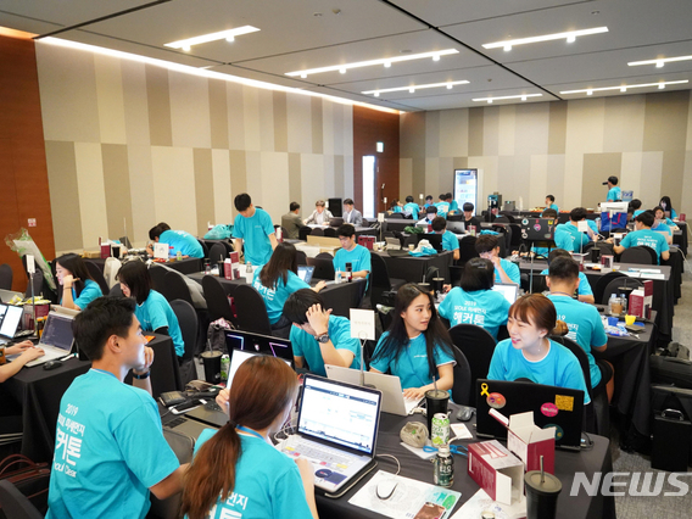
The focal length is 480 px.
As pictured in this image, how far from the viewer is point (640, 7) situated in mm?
5524

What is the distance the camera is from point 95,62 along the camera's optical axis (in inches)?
315

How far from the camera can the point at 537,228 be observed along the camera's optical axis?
20.7 ft

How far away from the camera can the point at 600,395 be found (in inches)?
121

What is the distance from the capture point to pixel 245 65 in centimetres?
871

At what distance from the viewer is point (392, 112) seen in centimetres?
1579

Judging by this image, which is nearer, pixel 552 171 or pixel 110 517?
pixel 110 517

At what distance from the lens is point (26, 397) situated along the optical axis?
2.91 metres

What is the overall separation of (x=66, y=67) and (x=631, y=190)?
13.2 meters

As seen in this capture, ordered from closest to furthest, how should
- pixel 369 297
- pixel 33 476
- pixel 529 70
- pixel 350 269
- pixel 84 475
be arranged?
pixel 84 475
pixel 33 476
pixel 350 269
pixel 369 297
pixel 529 70

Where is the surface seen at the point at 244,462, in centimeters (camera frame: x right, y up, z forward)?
(-29, -59, 141)

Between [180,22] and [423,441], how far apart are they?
6.00 metres

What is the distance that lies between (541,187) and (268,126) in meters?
8.32

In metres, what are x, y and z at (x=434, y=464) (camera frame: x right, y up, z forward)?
(0.34, -0.80, 1.87)

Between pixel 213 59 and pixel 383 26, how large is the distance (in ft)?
11.3

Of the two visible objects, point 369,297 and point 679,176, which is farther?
point 679,176

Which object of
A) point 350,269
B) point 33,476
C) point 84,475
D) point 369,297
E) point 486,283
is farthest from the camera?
point 369,297

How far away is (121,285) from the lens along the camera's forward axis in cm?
379

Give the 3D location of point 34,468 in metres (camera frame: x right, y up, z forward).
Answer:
(-1.42, -0.95, 2.25)

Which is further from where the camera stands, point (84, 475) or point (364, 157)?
point (364, 157)

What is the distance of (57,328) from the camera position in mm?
3514

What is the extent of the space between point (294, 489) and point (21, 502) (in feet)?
2.63

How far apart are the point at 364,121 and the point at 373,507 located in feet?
44.9
